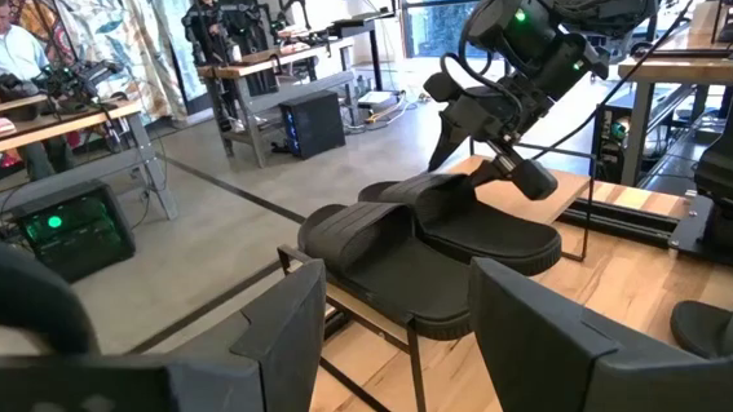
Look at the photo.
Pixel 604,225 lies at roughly 0.73 metres from the camera.
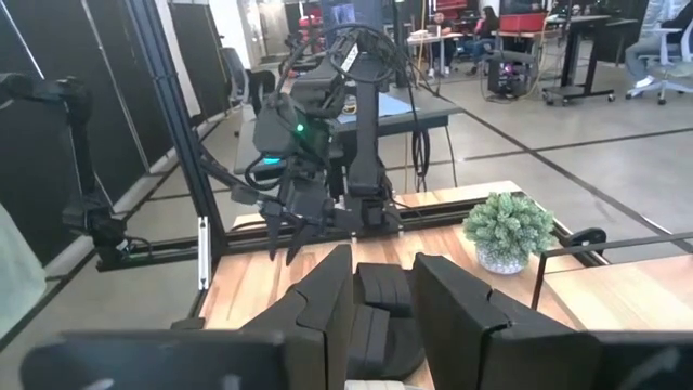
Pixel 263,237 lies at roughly 0.83 metres from the camera.
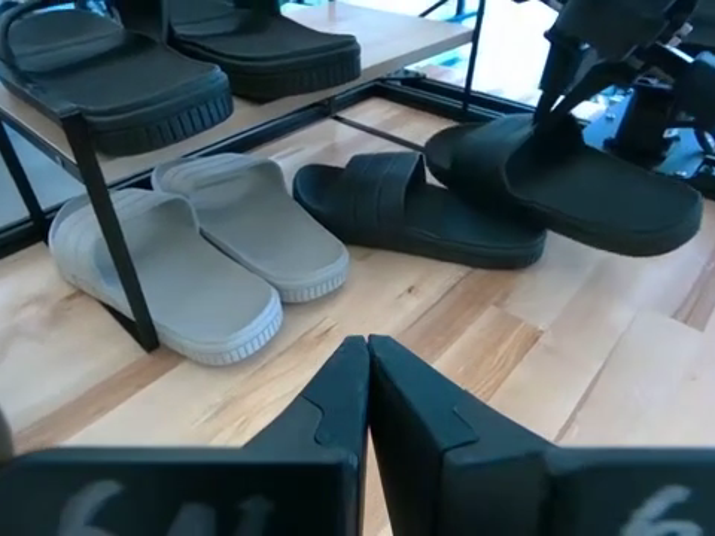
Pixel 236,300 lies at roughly 0.35 metres from the camera.
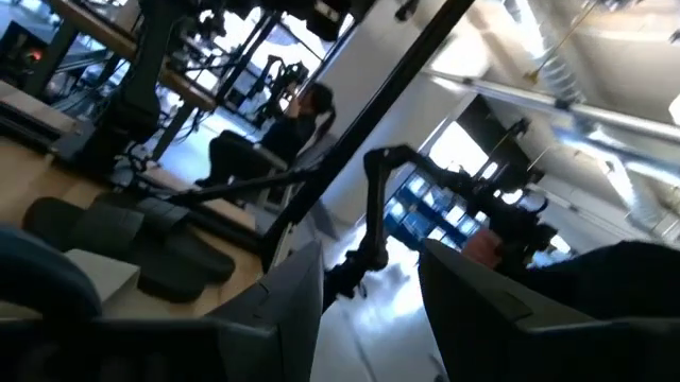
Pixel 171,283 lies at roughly 0.48 metres from the camera.
